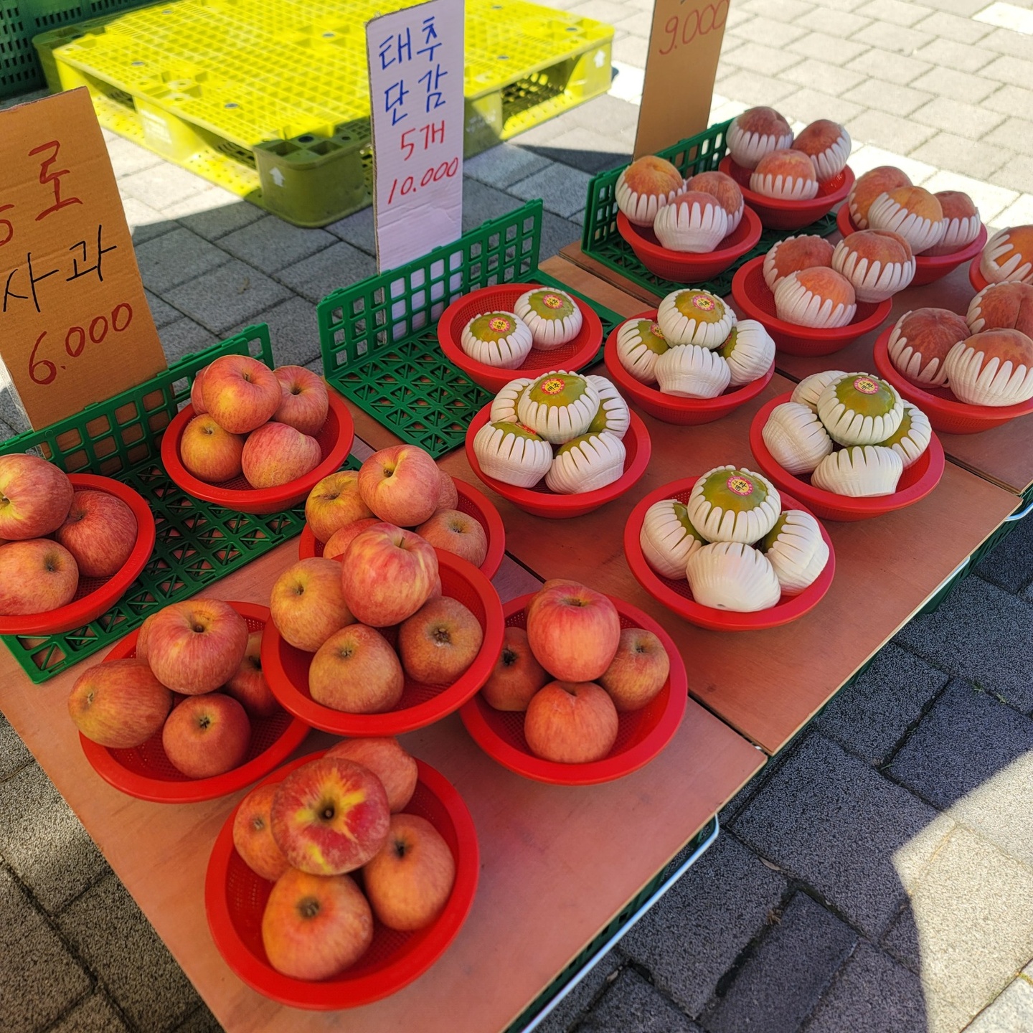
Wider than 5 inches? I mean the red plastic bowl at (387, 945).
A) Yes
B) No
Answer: A) Yes
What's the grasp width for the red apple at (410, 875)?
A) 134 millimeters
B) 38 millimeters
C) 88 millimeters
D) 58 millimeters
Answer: C) 88 millimeters
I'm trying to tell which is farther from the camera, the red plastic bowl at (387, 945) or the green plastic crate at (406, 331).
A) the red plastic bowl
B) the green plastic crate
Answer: B) the green plastic crate
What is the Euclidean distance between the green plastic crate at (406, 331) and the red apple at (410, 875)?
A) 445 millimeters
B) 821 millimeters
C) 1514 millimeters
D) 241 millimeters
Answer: B) 821 millimeters
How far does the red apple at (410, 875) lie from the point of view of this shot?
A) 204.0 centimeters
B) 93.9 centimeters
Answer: B) 93.9 centimeters
